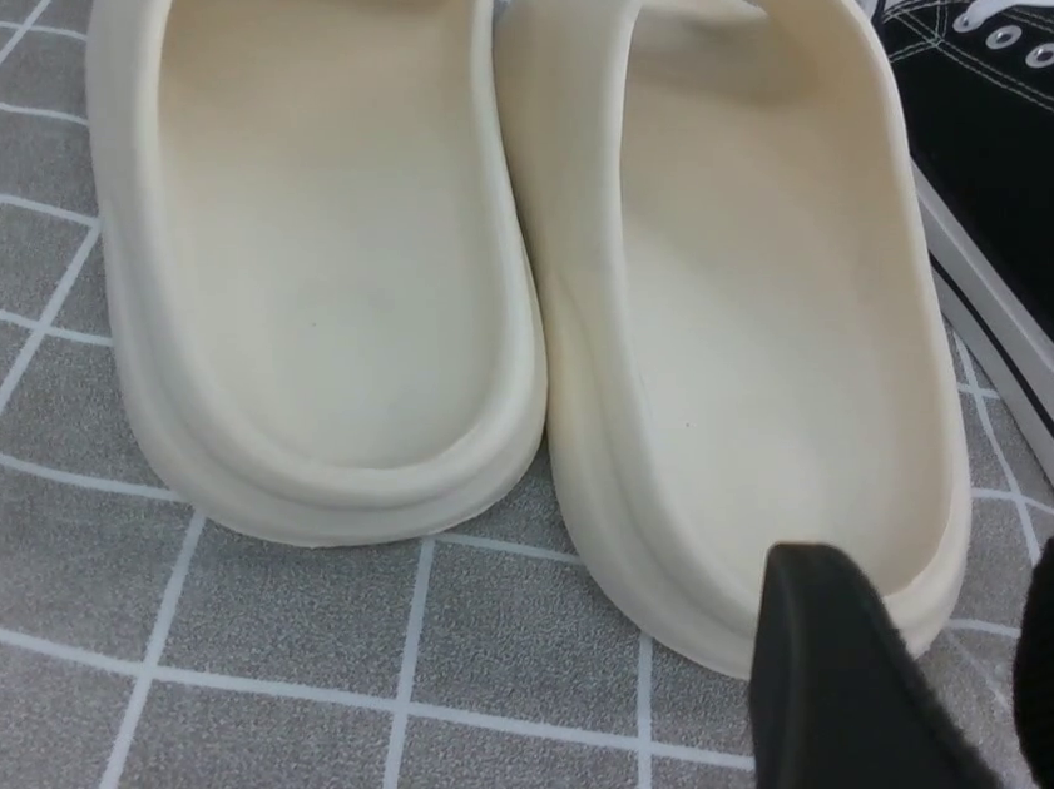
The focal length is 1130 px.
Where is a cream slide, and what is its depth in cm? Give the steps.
Position in the image: (327, 333)
Edge pixels: (103, 237), (509, 185)
Size in the image = √((509 - 103)² + (237 - 185)²) = 409 px
True size ≈ 9.4 cm
Distance = focal length · true size / size in the image = 1130 · 9.4 / 409 = 26.0 cm
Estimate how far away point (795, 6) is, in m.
0.29
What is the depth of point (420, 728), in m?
0.21
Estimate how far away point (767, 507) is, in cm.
24.5
